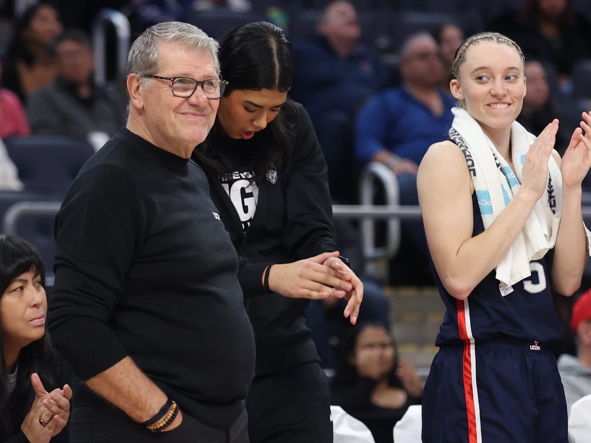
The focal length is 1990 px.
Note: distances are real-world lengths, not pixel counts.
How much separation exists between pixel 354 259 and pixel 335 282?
6070 millimetres

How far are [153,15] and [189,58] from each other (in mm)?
10755

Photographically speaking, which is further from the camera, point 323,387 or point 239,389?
point 323,387

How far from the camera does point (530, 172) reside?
5002mm

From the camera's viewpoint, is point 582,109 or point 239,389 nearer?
point 239,389

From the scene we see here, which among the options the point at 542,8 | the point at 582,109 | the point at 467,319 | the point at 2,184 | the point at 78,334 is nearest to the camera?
the point at 78,334

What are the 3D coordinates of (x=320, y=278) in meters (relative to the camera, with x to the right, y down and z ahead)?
(0.06, 0.14, 4.90)

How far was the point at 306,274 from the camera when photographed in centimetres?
491

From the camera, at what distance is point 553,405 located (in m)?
5.04

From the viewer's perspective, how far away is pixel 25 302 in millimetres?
5589

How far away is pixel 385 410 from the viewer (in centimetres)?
946

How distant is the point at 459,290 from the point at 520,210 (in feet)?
0.83

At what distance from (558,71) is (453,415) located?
40.4 ft

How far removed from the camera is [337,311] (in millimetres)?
10437

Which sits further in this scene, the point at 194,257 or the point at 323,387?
the point at 323,387

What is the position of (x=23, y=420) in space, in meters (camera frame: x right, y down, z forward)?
(-0.75, 0.55, 5.52)

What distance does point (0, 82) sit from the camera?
45.1 ft

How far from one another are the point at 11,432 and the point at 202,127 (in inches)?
51.7

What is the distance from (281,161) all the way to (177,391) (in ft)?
4.41

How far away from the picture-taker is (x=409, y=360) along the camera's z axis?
36.8 ft

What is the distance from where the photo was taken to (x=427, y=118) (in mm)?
13075

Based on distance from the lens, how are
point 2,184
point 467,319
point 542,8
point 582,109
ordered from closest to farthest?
point 467,319, point 2,184, point 582,109, point 542,8

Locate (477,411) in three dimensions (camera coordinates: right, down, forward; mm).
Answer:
(452, 472, 4944)
